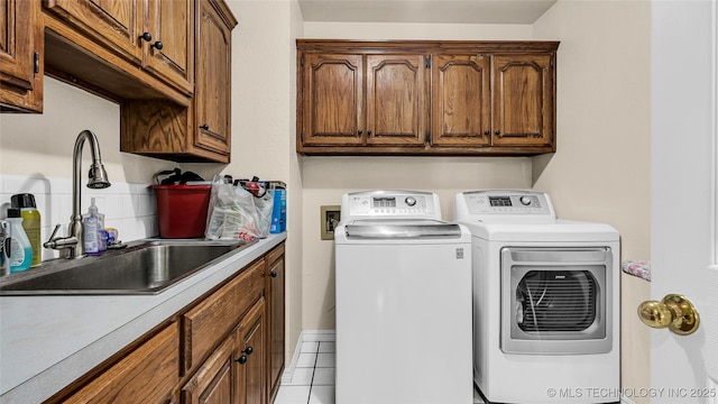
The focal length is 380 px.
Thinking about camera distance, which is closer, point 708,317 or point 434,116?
point 708,317

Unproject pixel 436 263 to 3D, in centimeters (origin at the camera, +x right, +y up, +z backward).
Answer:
(38, -29, -181)

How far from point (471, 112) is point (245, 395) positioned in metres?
2.05

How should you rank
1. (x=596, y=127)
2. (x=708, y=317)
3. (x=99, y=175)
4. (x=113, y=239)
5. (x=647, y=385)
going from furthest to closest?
1. (x=596, y=127)
2. (x=647, y=385)
3. (x=113, y=239)
4. (x=99, y=175)
5. (x=708, y=317)

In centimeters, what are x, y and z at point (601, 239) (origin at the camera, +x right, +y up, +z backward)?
(119, -18, -185)

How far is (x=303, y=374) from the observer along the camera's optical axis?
221 centimetres

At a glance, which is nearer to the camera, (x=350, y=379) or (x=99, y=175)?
(x=99, y=175)

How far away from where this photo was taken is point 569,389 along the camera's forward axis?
6.06 feet

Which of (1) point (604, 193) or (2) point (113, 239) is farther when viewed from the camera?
(1) point (604, 193)

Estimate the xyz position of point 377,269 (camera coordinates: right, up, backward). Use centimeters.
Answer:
(9, -33, -181)

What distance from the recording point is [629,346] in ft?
6.00

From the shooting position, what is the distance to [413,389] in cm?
180

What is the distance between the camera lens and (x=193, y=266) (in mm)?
1605

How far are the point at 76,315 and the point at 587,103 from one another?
97.5 inches

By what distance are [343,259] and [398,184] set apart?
1078 millimetres

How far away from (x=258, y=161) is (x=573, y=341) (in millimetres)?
1897

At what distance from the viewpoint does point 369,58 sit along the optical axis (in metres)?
2.44

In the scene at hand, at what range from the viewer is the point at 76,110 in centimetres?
139

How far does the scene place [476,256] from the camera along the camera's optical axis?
2.03m

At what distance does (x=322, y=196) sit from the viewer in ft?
8.90

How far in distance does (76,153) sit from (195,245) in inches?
22.0

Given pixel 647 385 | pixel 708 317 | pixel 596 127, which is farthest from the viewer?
pixel 596 127

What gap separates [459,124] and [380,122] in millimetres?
516
